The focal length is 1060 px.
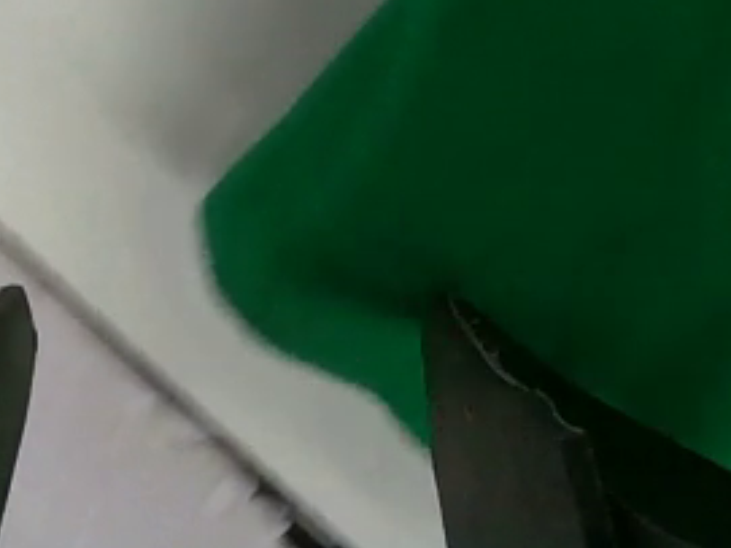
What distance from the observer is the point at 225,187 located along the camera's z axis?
15.8 cm

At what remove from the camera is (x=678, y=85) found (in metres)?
0.123

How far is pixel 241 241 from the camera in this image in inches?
6.15

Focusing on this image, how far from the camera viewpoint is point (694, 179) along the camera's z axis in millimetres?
129

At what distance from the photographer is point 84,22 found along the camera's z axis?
15.9 centimetres

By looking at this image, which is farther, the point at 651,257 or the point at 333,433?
the point at 333,433

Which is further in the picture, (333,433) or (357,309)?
(333,433)

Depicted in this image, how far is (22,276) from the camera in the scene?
0.201 meters

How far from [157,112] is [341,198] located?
1.49 inches

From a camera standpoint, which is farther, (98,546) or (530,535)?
(98,546)

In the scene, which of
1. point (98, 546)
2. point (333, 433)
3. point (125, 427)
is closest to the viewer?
point (333, 433)

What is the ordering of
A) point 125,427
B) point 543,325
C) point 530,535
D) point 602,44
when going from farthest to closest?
point 125,427, point 543,325, point 602,44, point 530,535

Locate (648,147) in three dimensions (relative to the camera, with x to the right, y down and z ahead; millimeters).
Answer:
(34, -15, 129)

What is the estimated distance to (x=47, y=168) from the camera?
18.2 centimetres

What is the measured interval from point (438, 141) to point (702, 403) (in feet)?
0.161

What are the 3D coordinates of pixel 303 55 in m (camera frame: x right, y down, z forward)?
(-0.009, -0.030, 0.145)

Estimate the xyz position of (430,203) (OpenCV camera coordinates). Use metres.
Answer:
(0.008, -0.009, 0.142)

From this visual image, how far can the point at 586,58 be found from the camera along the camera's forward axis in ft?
0.411

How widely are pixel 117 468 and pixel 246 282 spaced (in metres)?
0.084

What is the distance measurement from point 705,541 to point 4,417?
0.315ft

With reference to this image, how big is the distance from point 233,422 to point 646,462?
11.5 cm

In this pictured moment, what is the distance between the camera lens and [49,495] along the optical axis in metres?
0.244

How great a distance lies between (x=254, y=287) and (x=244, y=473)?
5.9 centimetres
